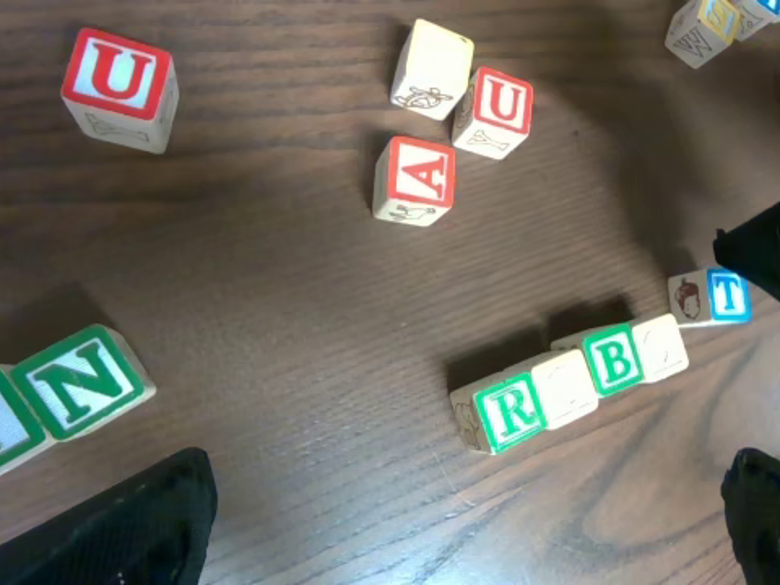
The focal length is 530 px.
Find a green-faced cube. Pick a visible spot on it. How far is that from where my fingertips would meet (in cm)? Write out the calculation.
Where the fingertips would meet: at (460, 480), depth ≈ 9.5 cm
Green-faced cube: at (83, 381), depth ≈ 17.4 cm
Ahead = object depth − fingertip depth = 17.4 − 9.5 = 7.9 cm
Right of the fingertips ≈ -12.6 cm
Down from the fingertips ≈ -0.5 cm
Total distance = √(ahead² + right² + down²) = √(7.9² + (-12.6)² + (-0.5)²) = 14.9 cm
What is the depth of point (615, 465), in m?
0.28
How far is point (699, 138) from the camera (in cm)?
35.0
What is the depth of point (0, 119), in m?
0.20
